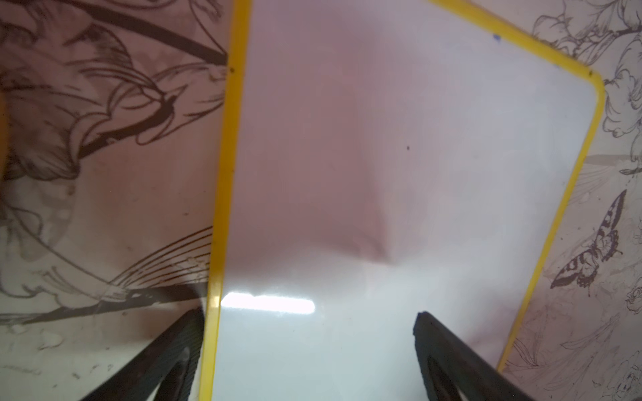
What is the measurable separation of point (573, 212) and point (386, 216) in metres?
0.157

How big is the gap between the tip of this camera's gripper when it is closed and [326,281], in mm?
20

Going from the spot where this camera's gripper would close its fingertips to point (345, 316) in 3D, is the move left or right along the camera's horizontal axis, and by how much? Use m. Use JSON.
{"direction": "right", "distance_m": 0.018}

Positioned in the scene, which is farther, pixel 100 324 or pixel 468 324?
pixel 468 324

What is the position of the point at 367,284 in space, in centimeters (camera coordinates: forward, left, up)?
(11.8, -3.0, -4.3)

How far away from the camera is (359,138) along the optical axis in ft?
0.322

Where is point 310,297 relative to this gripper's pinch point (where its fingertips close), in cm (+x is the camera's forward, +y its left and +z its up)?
(1.4, 0.0, 0.4)

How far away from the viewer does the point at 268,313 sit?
0.105m

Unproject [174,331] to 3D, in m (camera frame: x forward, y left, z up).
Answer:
(0.079, 0.048, -0.045)

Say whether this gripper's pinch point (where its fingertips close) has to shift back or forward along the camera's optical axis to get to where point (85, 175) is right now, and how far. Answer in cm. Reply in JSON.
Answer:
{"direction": "back", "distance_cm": 2.2}

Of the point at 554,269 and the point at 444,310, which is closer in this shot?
the point at 444,310

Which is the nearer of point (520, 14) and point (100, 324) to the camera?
point (100, 324)

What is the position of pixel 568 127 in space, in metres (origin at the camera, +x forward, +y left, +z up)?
(0.137, -0.157, 0.039)

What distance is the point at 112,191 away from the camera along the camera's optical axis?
0.077m

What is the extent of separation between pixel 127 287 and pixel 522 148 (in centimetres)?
20.4

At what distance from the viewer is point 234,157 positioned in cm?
8.5

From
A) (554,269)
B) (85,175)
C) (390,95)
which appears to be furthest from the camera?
(554,269)

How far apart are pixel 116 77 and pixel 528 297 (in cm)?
26.6

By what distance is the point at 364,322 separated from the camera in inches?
4.87

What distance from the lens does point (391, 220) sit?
0.370 ft

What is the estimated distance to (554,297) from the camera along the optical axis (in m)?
0.179

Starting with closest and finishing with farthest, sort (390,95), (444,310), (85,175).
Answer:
1. (85,175)
2. (390,95)
3. (444,310)

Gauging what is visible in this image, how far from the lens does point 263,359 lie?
11.0 cm

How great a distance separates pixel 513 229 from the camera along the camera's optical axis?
14.3 cm

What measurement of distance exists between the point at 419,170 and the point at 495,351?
0.534 ft

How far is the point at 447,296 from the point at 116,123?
0.181 m

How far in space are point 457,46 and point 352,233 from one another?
9.3 cm
